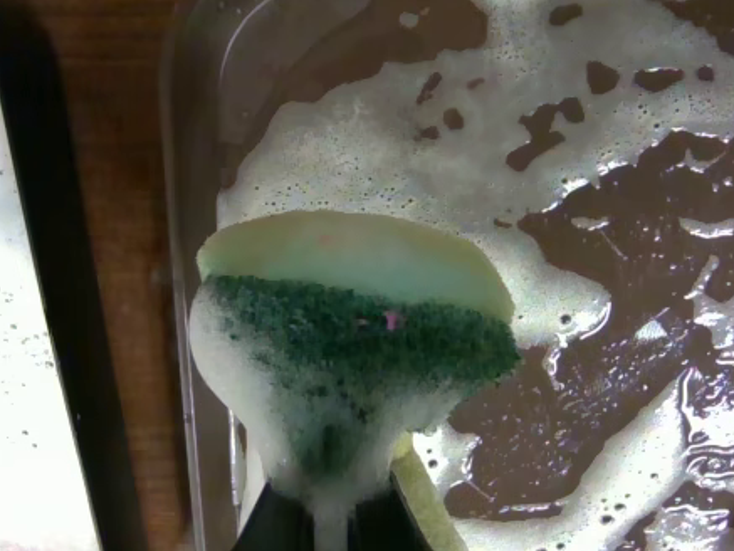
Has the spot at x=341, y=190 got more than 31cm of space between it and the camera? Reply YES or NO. NO
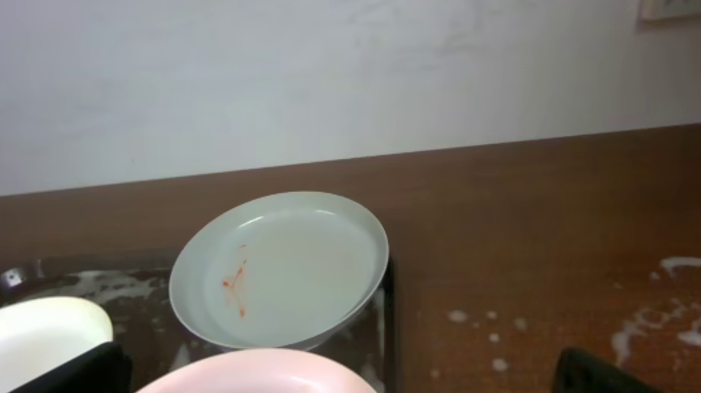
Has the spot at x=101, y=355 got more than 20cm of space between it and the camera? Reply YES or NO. NO
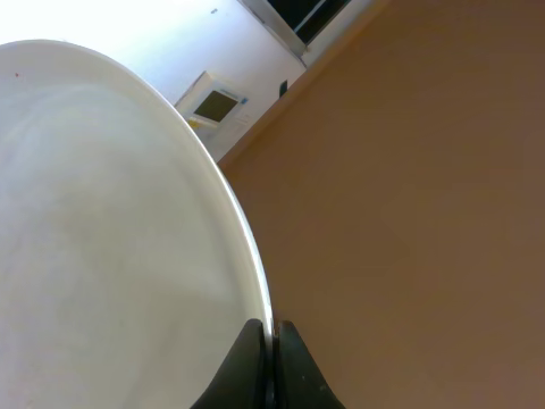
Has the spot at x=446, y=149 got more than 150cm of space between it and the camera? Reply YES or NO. NO
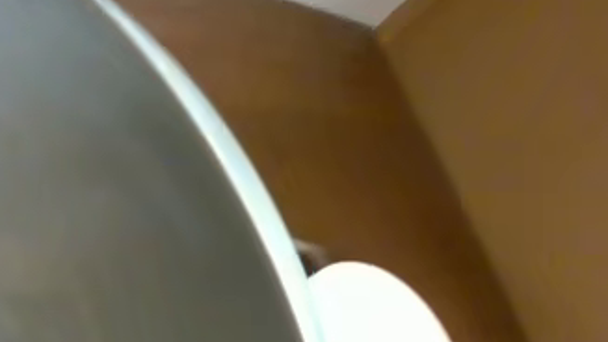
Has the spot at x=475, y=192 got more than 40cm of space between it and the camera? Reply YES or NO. YES
